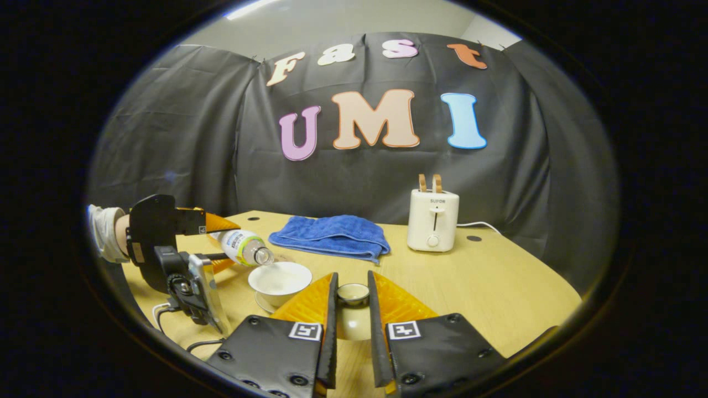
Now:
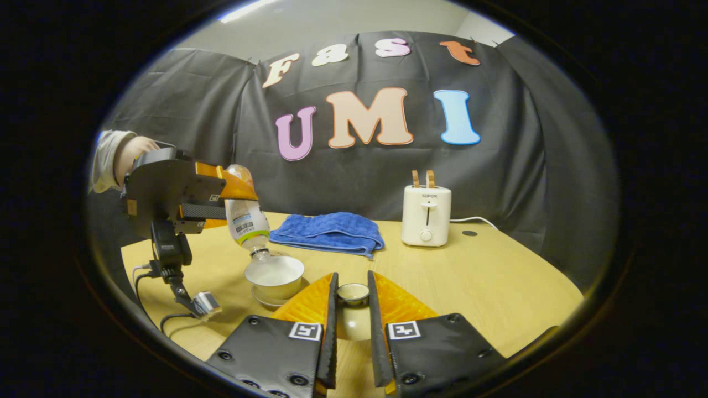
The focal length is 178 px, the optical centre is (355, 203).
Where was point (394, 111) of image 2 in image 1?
[401, 113]
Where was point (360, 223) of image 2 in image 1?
[365, 227]
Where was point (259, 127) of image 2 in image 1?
[262, 126]
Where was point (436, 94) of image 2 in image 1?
[443, 97]
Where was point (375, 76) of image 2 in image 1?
[382, 77]
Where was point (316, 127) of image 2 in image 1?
[321, 127]
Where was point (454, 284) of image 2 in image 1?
[461, 290]
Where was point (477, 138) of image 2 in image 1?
[483, 142]
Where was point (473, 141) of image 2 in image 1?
[479, 146]
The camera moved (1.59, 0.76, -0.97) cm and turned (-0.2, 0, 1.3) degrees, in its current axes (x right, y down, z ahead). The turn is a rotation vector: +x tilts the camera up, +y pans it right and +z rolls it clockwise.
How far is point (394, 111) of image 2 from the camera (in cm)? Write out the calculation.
Match in image 1: (401, 113)
Lens distortion: too large to triangulate
Estimated depth ≈ 65.8 cm
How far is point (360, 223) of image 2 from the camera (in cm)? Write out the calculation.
Match in image 1: (365, 227)
Lens distortion: small
With the camera's turn undone = (365, 227) rotated by (0.2, 0, -1.3) degrees = (366, 226)
Parallax in x = 366 - 360 = 6 px, too small to triangulate
Estimated depth ≈ 54.3 cm
